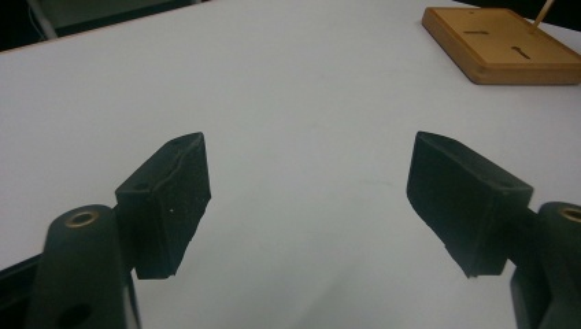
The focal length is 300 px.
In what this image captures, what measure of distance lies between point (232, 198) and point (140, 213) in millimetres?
130

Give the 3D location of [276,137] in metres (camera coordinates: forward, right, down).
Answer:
(0.245, -0.012, -0.022)

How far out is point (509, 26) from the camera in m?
0.40

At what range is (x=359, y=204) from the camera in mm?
200

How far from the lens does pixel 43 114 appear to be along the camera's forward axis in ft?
0.83

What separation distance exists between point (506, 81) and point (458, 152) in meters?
0.31

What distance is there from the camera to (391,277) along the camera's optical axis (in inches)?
6.50

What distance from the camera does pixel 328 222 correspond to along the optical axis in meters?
0.19

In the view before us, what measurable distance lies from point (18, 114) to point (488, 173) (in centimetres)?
33.6

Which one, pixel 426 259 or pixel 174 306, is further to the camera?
pixel 426 259

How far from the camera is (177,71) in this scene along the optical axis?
31.4 centimetres

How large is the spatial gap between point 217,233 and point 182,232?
0.10 m

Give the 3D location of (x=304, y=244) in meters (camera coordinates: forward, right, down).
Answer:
(0.177, 0.008, 0.048)

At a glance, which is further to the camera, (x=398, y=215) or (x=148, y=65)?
(x=148, y=65)

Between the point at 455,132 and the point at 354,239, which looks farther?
the point at 455,132

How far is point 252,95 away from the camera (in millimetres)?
288

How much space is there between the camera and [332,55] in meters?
0.36

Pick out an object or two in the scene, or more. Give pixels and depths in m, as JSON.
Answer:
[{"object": "board", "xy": [500, 45], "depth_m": 0.348}]
